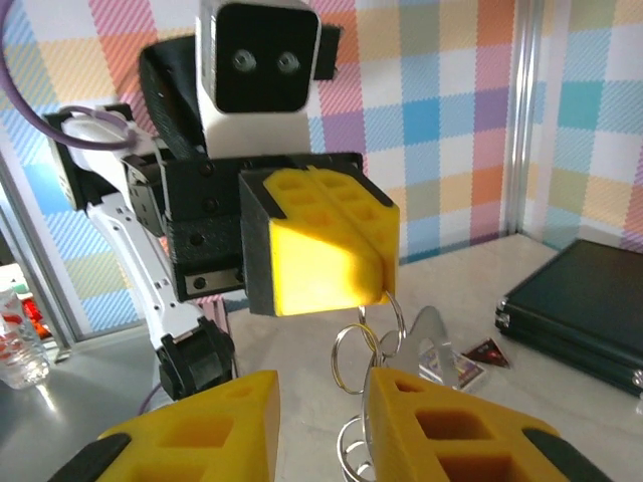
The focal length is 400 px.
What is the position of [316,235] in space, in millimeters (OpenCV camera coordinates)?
(0, -2, 122)

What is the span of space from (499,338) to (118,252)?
566 mm

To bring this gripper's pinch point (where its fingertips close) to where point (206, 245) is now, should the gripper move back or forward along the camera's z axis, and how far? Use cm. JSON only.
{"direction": "forward", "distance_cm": 8.0}

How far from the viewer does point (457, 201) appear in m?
0.93

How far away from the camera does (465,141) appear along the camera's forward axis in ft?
2.89

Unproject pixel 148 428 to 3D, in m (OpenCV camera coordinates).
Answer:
(-0.028, 0.031, 0.066)

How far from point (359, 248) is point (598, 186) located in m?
0.85

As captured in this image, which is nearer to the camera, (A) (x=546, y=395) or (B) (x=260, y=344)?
(A) (x=546, y=395)

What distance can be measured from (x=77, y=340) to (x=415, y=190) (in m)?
0.76

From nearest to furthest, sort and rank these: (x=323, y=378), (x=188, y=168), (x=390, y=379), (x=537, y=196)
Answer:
(x=390, y=379) < (x=188, y=168) < (x=323, y=378) < (x=537, y=196)

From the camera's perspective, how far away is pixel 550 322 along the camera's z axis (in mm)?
535

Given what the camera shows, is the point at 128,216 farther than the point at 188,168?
Yes

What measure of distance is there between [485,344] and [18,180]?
0.80m

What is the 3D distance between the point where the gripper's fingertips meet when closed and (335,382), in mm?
516

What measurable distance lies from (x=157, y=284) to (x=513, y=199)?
0.85 meters

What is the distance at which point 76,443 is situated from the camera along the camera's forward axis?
20.96 inches

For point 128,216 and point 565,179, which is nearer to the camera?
point 128,216

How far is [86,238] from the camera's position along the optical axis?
713mm

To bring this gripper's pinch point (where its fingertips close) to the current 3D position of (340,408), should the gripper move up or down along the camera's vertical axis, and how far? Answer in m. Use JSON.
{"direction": "down", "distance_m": 0.190}

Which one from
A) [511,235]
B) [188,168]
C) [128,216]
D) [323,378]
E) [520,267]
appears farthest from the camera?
[511,235]

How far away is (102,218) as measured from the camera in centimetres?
47.2

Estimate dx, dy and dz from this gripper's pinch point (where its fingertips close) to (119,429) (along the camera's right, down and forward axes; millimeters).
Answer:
(-35, -3, -26)

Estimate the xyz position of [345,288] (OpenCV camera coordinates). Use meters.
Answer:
(0.009, 0.014, 0.121)

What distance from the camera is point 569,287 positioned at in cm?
60.2

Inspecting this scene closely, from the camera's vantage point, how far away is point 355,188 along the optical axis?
0.15 meters

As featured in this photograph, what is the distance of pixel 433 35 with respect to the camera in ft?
2.53

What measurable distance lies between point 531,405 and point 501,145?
621 millimetres
